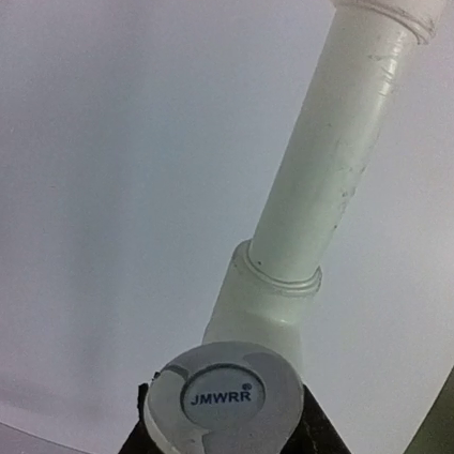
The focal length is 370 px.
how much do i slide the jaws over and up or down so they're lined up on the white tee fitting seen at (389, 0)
right: 4.0 cm, up: 10.3 cm
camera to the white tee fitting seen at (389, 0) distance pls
8.0 cm
